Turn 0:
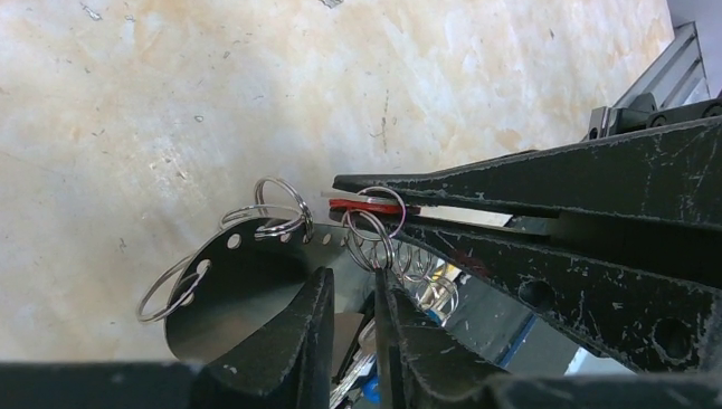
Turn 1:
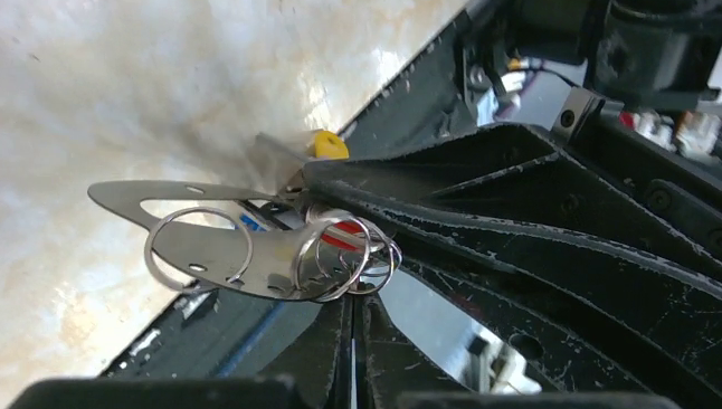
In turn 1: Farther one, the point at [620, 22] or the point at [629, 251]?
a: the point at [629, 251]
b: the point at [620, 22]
b
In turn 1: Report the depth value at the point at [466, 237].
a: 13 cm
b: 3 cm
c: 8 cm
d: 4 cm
a
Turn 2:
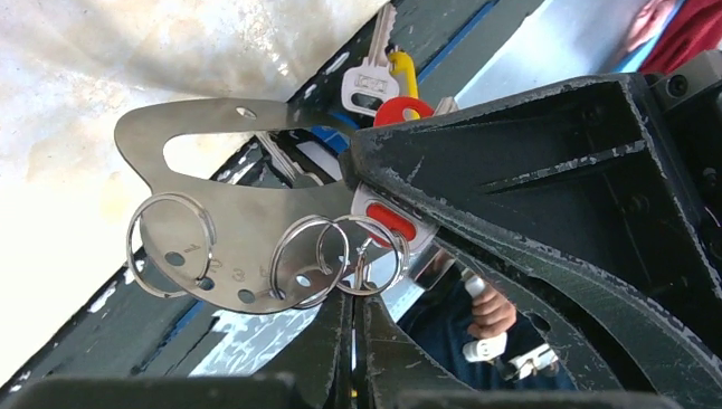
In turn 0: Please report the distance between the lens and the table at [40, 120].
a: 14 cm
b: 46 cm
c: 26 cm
a
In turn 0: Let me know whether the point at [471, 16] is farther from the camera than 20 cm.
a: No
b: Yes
b
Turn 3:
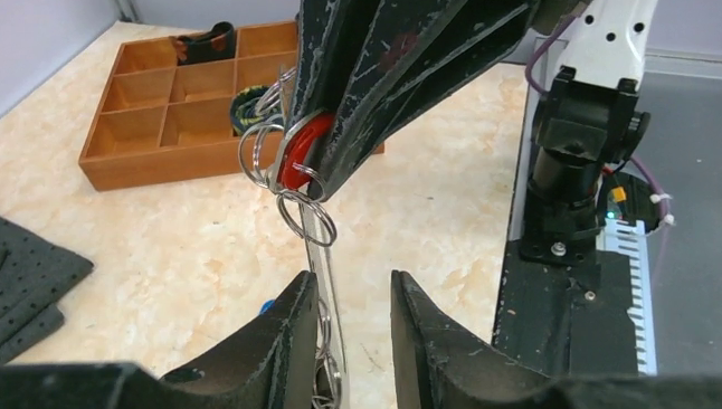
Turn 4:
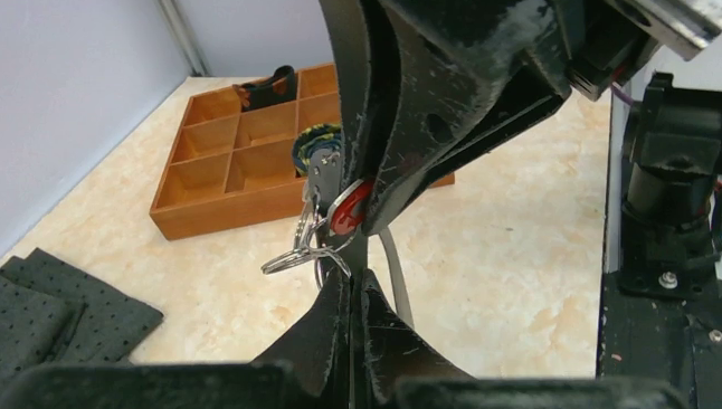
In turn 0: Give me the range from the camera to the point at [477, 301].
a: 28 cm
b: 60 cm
a
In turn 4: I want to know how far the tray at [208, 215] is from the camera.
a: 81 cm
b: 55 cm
b
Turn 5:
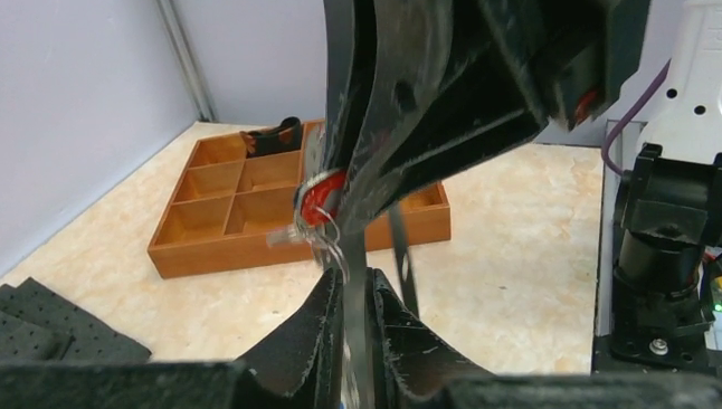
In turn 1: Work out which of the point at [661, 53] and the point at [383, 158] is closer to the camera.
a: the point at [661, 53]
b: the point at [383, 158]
b
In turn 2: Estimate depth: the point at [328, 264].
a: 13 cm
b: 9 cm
a
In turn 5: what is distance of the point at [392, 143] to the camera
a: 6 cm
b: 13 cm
b
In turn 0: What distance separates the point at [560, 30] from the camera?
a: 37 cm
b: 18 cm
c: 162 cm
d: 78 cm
a
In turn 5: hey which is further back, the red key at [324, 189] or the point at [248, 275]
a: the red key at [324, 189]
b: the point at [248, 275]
b
